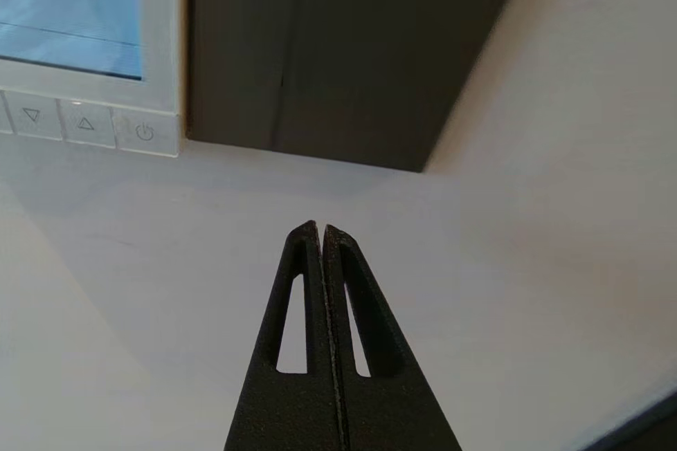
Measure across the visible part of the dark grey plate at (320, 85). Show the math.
Real size ~ 8.4 cm
Edges: (187, 85), (464, 85)
Size in the image = 464 - 187 = 277 px
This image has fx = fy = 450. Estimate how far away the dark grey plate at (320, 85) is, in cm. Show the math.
Depth = focal length * real size / size in the image = 450 * 8.4 / 277 = 13.6 cm
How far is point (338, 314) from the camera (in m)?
0.097
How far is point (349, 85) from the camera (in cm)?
13.6
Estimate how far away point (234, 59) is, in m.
0.129
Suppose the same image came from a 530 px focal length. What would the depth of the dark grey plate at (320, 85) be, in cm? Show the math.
Depth = focal length * real size / size in the image = 530 * 8.4 / 277 = 16.1 cm
